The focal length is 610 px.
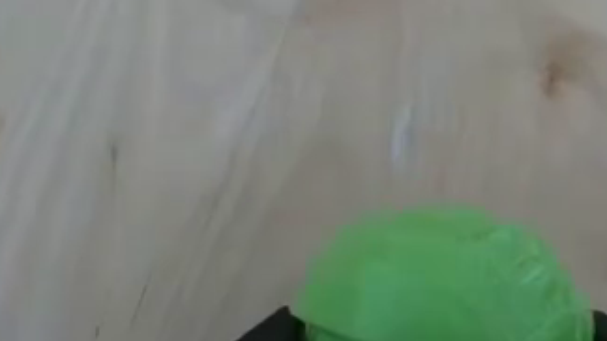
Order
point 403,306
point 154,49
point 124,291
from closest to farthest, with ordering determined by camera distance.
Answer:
point 403,306 < point 124,291 < point 154,49

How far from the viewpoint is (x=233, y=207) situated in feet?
0.437

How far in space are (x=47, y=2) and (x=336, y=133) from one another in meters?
0.071

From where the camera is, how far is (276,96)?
146 millimetres

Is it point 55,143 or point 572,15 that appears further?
point 572,15

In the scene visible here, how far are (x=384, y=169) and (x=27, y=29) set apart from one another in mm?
85

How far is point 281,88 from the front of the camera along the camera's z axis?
5.79 inches

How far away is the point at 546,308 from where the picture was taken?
84 millimetres

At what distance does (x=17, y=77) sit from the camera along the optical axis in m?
0.143

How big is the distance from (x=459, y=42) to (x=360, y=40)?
0.026 m

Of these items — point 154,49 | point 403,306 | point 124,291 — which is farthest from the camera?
point 154,49

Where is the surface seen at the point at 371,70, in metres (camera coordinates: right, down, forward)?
(0.017, -0.024, 0.152)

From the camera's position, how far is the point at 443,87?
5.97 inches

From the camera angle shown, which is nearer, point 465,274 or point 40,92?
point 465,274

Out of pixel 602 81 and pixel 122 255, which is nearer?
pixel 122 255

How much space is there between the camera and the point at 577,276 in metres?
0.132

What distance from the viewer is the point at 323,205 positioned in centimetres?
13.5

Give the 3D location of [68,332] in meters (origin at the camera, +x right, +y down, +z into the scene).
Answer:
(-0.044, 0.031, 0.119)

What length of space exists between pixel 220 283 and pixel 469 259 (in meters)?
0.057

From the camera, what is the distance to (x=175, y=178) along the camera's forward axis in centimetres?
13.5

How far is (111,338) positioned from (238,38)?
0.244ft

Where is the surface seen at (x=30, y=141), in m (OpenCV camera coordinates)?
(-0.055, -0.005, 0.136)

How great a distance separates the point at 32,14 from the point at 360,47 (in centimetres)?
7.4
